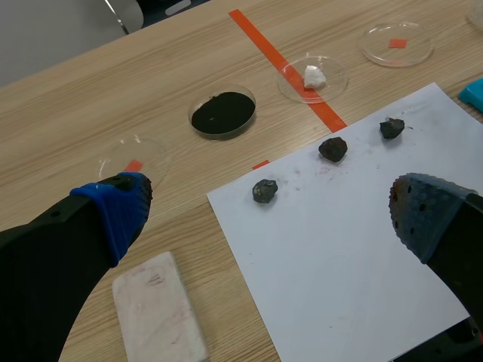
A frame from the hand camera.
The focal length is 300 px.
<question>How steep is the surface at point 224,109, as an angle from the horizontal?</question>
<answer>about 2 degrees</answer>
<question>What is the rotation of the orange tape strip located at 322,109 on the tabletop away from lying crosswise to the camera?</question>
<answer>about 66 degrees</answer>
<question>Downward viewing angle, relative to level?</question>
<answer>about 56 degrees</answer>
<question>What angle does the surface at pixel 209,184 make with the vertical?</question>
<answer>about 90 degrees</answer>
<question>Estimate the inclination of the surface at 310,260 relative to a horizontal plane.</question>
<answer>about 1 degree</answer>
